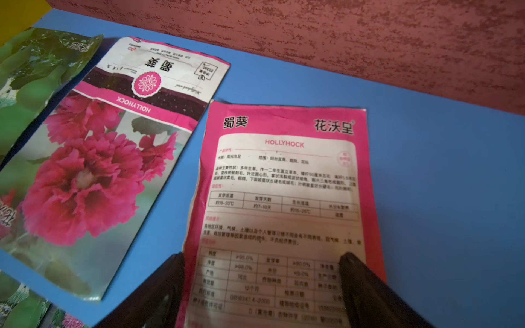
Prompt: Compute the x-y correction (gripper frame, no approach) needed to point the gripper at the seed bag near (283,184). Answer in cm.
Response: right 1.4 centimetres, then up 2.6 centimetres

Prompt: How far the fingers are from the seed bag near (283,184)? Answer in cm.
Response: 4.3 centimetres

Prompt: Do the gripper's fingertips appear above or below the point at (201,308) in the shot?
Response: above

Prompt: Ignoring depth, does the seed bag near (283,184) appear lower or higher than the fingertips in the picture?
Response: higher

